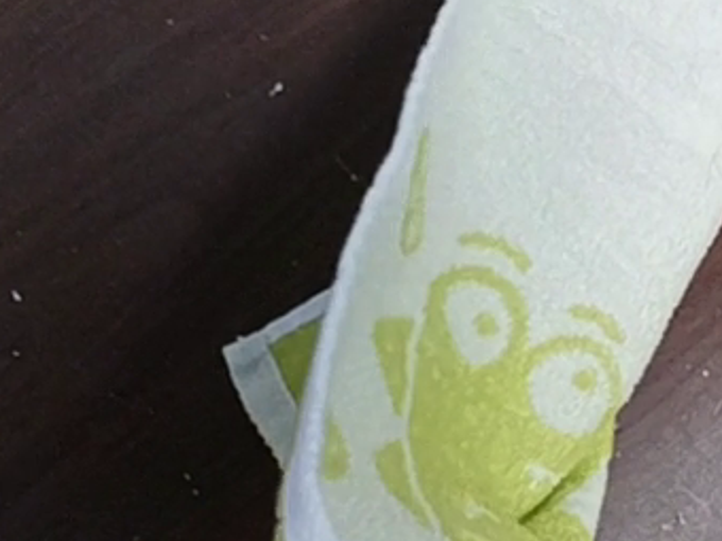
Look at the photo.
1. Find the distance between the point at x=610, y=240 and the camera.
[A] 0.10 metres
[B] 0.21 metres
[B] 0.21 metres
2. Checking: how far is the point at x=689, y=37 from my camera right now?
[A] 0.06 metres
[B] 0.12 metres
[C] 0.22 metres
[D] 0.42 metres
[C] 0.22 metres
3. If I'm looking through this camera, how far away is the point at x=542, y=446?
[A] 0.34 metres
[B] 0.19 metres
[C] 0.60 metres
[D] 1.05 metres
[B] 0.19 metres
